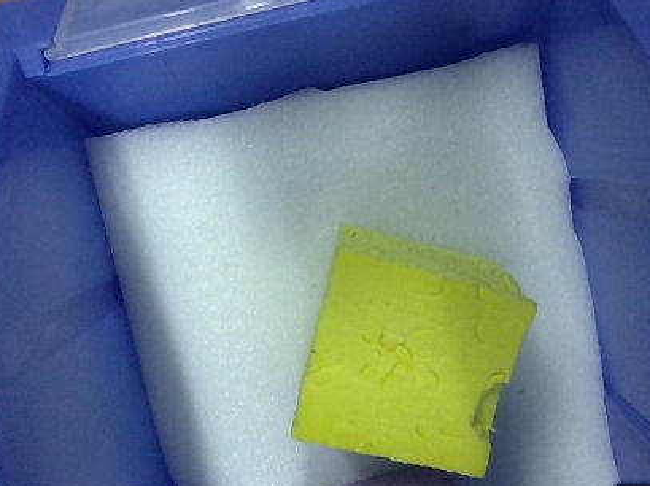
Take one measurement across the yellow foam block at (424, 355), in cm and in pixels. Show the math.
Physical size: about 6.0 cm
Opposite edges: (315, 330), (510, 376)
Size in the image = sqrt((510 - 315)^2 + (376 - 330)^2) = 200 px
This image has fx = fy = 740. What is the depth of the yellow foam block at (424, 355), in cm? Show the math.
Distance = focal length * physical size / size in the image = 740 * 6.0 / 200 = 22.2 cm
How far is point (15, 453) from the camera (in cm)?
19.2
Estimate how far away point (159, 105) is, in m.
0.269
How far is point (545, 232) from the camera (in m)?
0.276
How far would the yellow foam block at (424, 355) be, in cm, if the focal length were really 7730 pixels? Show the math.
Distance = focal length * physical size / size in the image = 7730 * 6.0 / 200 = 231.9 cm
